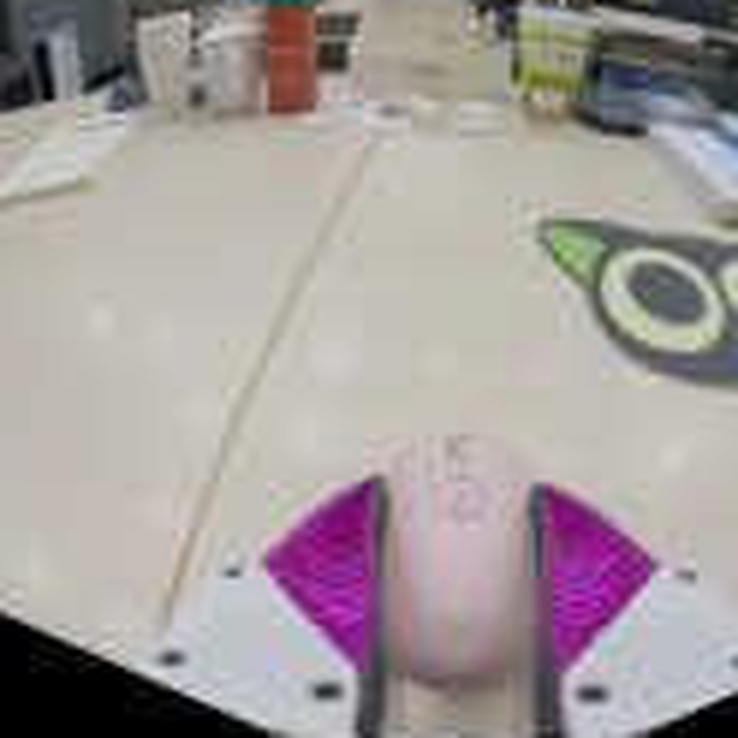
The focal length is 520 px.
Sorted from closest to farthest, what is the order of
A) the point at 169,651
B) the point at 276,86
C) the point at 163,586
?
1. the point at 169,651
2. the point at 163,586
3. the point at 276,86

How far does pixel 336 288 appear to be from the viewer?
1.052 feet

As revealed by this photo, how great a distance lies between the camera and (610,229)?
1.158ft

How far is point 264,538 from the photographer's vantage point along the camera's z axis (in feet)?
0.675

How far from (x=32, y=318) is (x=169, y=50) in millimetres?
432

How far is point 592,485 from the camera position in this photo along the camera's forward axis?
0.690ft

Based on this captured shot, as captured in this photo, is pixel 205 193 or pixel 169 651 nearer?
pixel 169 651

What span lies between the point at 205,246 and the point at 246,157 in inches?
6.56

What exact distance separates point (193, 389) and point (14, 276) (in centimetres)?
24.2

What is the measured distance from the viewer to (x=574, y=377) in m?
0.256

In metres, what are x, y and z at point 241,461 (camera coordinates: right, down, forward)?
(-0.060, 0.043, 0.233)

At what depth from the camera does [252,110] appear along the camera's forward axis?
0.600 m

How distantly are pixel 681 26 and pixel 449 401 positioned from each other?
2.240 meters

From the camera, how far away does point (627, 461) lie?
0.708 feet

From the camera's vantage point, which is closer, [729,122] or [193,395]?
[193,395]

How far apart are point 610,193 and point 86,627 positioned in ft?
1.586

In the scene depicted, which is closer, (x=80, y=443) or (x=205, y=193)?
(x=80, y=443)

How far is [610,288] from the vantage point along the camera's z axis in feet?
0.991

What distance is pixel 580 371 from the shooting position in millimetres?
259

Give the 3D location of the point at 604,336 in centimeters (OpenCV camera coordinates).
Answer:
(13.3, -1.6, 27.6)

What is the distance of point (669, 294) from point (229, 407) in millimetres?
274

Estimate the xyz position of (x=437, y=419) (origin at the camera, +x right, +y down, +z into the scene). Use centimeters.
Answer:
(3.2, 2.4, 24.5)

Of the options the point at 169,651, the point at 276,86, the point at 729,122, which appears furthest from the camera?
the point at 729,122
